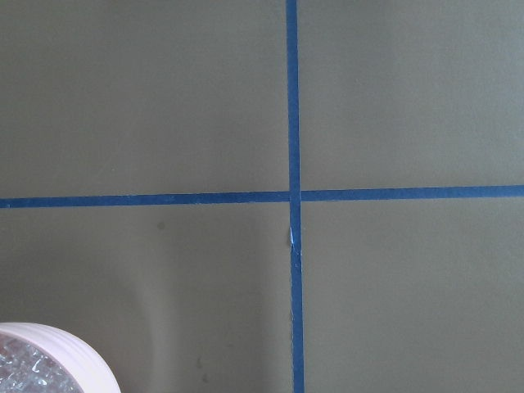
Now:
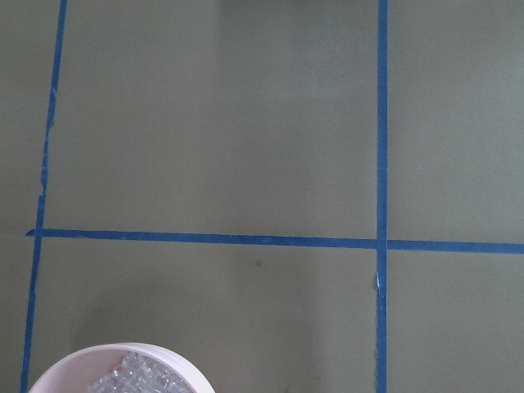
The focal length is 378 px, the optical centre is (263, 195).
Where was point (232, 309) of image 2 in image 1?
[134, 278]
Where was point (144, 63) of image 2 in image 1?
[19, 0]
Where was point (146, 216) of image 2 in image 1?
[32, 180]
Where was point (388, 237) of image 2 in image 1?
[302, 188]
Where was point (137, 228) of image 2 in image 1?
[23, 194]
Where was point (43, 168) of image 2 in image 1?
out of view
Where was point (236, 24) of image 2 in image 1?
out of view
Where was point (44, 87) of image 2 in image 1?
out of view
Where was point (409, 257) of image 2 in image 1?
[325, 209]
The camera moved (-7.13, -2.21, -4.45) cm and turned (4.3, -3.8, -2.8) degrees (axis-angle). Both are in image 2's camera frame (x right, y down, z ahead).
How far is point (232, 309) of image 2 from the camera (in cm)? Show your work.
Same point in image 1: (134, 278)
Lens distortion: small
With the camera's turn undone = (134, 278) rotated by (-4.3, 3.8, 2.8) degrees = (155, 300)
Shift in x = 155 − 232 = -77 px
Pixels from centre = 155 − 263 = -108 px
Depth = (focal length × move right − pixels from centre × move ahead) ÷ shift = (378 × (-7.13) − (-108) × (-4.45)) ÷ (-77) = (-2695.14 − 480.6) ÷ (-77) = -3175.74 ÷ (-77) = 41.2 cm
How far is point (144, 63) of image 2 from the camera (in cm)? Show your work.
Same point in image 1: (19, 0)
Lens distortion: small
With the camera's turn undone = (19, 0) rotated by (-4.3, 3.8, 2.8) degrees = (69, 31)
Shift in x = 69 − 144 = -75 px
Pixels from centre = 69 − 263 = -194 px
Depth = (focal length × move right − pixels from centre × move ahead) ÷ shift = (378 × (-7.13) − (-194) × (-4.45)) ÷ (-75) = (-2695.14 − 863.3) ÷ (-75) = -3558.44 ÷ (-75) = 47.4 cm
